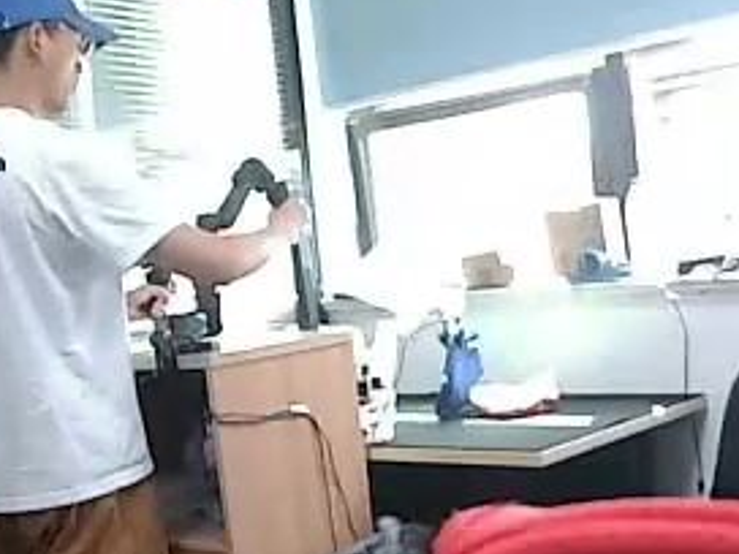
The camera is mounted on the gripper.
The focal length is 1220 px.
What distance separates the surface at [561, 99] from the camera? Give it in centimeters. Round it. Somewhere near 292 centimeters.
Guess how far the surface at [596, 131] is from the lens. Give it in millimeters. It's 2786 millimeters away.
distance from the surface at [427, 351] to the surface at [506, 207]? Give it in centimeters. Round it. Somewhere around 49 centimeters.
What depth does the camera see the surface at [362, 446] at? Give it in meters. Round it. Looks like 2.23 meters.
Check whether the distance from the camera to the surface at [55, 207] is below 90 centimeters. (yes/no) no
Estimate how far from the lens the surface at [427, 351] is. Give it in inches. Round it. Around 110 inches.
